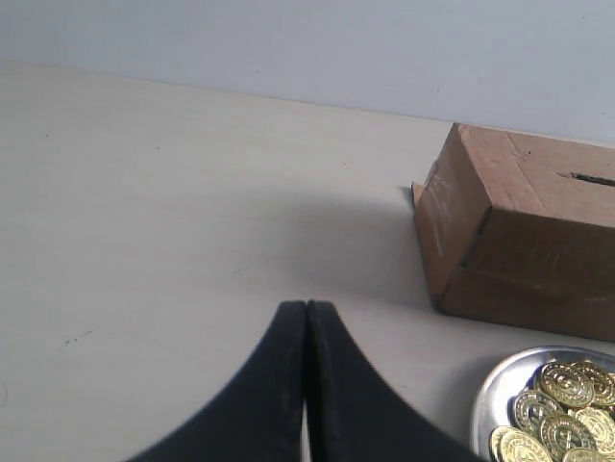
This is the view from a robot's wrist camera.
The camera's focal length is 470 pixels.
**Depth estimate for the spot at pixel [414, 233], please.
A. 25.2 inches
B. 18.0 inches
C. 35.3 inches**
B. 18.0 inches

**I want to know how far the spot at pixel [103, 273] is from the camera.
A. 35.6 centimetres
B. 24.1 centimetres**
A. 35.6 centimetres

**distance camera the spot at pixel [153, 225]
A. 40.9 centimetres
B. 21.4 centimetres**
A. 40.9 centimetres

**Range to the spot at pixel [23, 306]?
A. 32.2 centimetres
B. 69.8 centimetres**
A. 32.2 centimetres

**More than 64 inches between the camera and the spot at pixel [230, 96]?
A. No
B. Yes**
A. No

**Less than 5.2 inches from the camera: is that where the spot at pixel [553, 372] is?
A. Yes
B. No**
B. No

